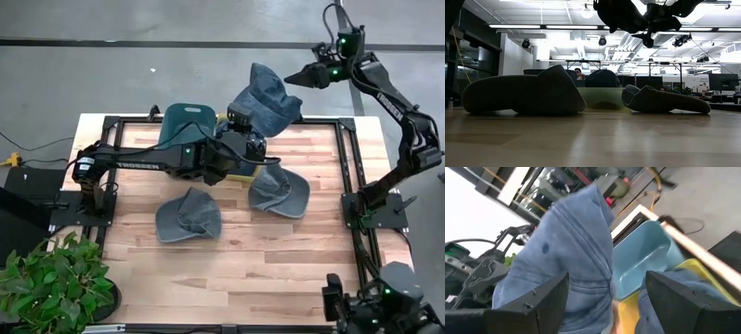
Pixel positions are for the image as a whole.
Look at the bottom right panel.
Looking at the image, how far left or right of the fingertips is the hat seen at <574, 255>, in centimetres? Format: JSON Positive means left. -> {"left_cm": 2.7}
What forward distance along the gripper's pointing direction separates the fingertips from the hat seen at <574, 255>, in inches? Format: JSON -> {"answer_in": 0.5}
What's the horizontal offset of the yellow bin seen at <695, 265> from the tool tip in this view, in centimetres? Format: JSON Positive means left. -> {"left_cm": -23.1}
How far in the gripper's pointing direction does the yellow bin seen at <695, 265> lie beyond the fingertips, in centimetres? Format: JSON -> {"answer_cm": 22.9}
